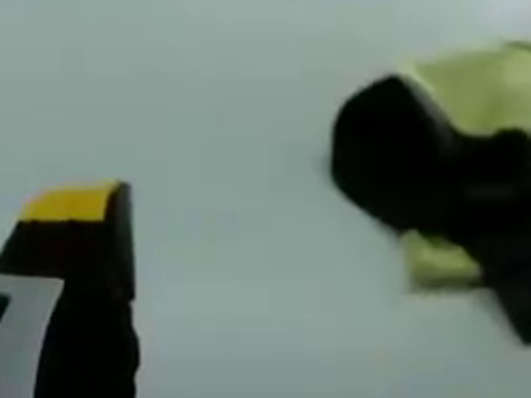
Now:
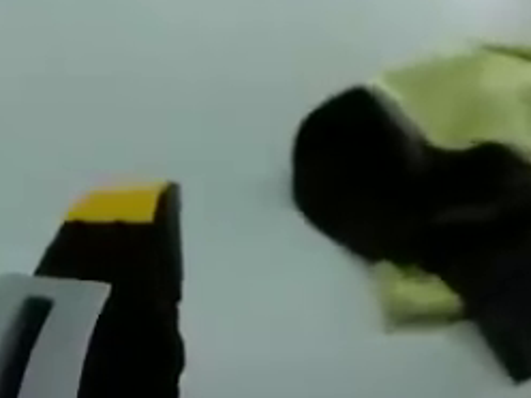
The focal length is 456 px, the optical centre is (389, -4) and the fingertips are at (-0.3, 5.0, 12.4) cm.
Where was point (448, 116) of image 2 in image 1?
[475, 106]
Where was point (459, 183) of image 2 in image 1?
[482, 165]
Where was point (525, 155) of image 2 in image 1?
out of view
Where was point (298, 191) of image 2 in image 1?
[335, 168]
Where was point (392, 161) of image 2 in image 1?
[426, 144]
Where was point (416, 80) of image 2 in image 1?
[446, 72]
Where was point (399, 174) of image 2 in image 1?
[431, 156]
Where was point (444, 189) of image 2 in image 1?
[469, 170]
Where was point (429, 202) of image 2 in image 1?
[455, 181]
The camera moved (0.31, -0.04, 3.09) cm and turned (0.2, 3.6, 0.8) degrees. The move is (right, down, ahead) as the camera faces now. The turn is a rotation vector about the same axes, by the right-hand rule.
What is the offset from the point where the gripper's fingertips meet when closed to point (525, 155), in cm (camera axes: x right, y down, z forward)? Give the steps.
In image 1: out of view, so can't triangulate
Depth ≈ 28.5 cm
Right of the camera ≈ 9.2 cm
Down from the camera ≈ 10.7 cm
Offset = (right, down, depth) - fingertips = (9.2, 10.7, 28.5) - (-0.3, 5.0, 12.4) = (9.5, 5.7, 16.1) cm
Between the fingers? no
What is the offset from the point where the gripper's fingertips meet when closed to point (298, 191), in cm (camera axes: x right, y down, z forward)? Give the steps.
In image 1: (335, 168)
Lens distortion: too large to triangulate
Depth ≈ 25.8 cm
Right of the camera ≈ -5.6 cm
Down from the camera ≈ 12.0 cm
Offset = (right, down, depth) - fingertips = (-5.6, 12.0, 25.8) - (-0.3, 5.0, 12.4) = (-5.3, 7.0, 13.4) cm
Between the fingers? no
